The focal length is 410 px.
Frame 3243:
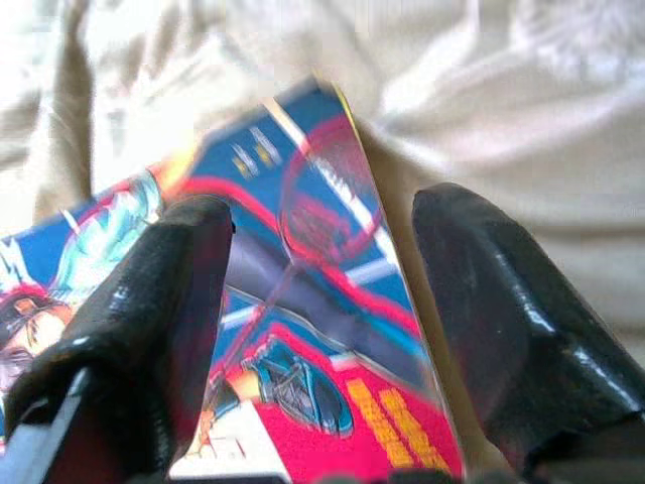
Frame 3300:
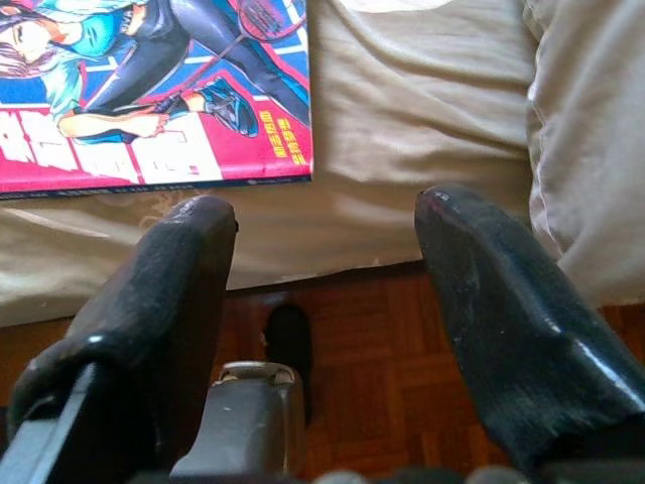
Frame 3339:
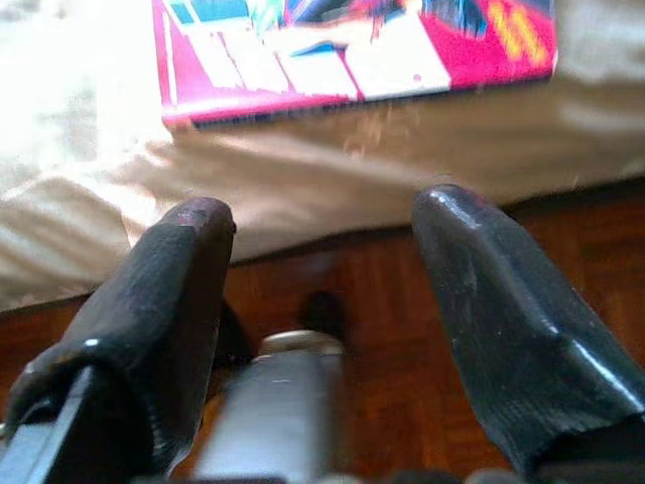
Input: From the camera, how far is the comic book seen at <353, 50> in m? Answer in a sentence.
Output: I'd estimate 0.235 m.
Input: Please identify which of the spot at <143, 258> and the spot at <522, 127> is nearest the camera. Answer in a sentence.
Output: The spot at <143, 258> is the nearer one.
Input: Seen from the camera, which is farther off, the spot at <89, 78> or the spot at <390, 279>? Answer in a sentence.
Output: The spot at <390, 279> lies farther out.
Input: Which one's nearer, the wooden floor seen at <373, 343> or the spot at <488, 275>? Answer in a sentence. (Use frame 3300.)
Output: Pretty sure it's the spot at <488, 275>.
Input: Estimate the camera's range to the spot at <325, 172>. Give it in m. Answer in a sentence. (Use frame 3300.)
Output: The depth is 0.253 m.
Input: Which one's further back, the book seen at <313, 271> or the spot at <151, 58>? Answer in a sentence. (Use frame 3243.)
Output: The spot at <151, 58> is more distant.
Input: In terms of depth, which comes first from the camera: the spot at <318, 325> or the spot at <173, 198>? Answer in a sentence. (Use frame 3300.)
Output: The spot at <173, 198> is in front.
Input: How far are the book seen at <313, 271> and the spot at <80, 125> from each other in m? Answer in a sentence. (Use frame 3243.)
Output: It comes to 0.175 m.
